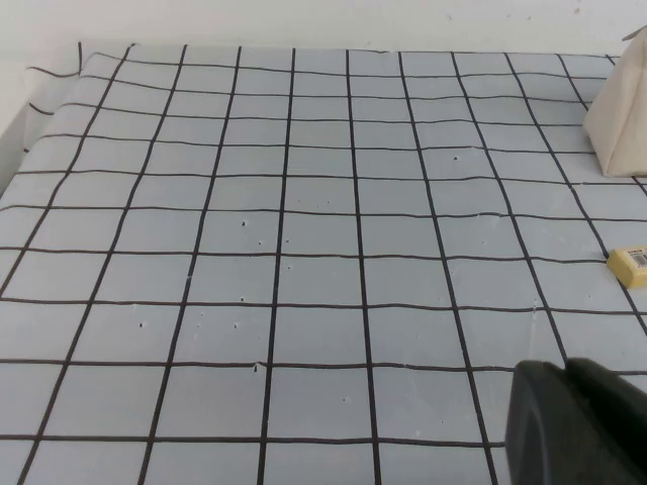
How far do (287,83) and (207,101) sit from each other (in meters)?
0.089

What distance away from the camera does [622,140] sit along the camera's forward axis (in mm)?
489

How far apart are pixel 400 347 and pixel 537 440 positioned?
0.278 meters

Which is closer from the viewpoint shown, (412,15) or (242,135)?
(242,135)

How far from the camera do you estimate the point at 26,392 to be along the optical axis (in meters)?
0.342

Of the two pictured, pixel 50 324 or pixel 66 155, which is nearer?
pixel 50 324

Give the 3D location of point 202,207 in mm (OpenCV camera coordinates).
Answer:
(-91, -34, 476)

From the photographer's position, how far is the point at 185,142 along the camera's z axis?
0.552 metres

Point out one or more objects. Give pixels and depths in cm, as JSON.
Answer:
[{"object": "eraser", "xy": [629, 263], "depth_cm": 41.1}, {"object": "pencil case", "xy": [619, 125], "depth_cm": 48.4}]

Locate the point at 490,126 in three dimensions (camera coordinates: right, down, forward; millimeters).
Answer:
(160, -117, 575)

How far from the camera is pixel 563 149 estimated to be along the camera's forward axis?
0.545 meters

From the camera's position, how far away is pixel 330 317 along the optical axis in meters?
0.386

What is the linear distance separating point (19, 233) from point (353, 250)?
24.3 centimetres

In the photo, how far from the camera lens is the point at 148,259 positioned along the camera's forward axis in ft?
1.406

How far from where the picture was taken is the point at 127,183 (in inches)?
19.74

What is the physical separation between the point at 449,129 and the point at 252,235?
0.768 ft

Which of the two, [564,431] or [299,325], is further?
[299,325]

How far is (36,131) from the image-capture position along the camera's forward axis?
0.584 meters
